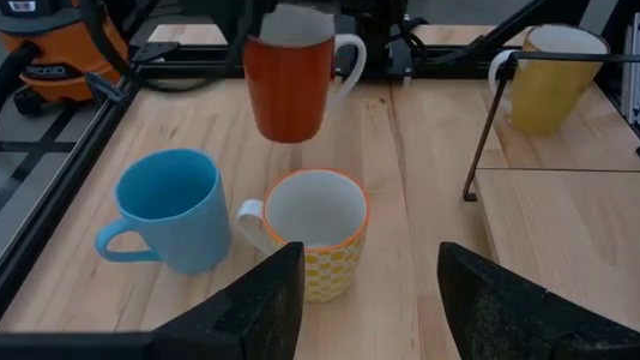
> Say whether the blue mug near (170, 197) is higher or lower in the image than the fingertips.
In the image, the blue mug near (170, 197) appears higher than the fingertips.
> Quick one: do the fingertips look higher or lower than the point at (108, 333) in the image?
The fingertips are higher in the image.
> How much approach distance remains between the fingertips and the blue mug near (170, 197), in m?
About 0.260 m along the axis.
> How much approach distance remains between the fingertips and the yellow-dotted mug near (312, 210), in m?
About 0.216 m along the axis.
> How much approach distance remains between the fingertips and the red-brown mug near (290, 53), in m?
About 0.272 m along the axis.
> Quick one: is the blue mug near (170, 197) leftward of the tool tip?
Yes.
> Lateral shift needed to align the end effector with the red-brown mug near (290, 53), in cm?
It comes to 5.8 cm left.
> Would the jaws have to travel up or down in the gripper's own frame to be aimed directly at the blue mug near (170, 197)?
Go down.
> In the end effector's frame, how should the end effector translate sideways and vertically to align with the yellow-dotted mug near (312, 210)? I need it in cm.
Go 3.8 cm left and 7.1 cm down.
